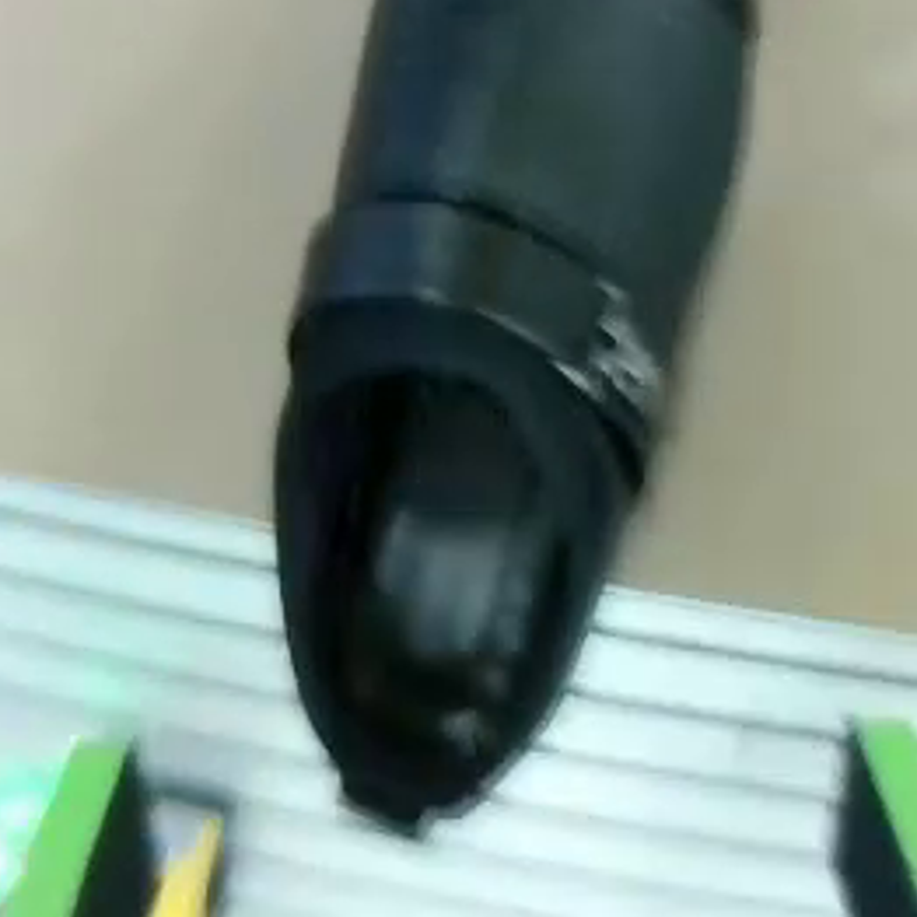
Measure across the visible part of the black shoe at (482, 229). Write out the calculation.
Physical span ≈ 7.9 cm
Edges: (338, 193), (694, 283)
Apparent span = √((694 − 338)² + (283 − 193)²) = 367 px
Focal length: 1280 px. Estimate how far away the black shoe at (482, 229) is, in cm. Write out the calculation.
Distance = focal length × physical span ÷ apparent span = 1280 × 7.9 ÷ 367 = 27.6 cm
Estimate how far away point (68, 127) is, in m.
0.34
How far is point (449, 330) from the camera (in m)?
0.24
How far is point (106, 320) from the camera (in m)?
0.35
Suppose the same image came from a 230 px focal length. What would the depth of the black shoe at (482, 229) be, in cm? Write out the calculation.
Distance = focal length × physical span ÷ apparent span = 230 × 7.9 ÷ 367 = 5.0 cm
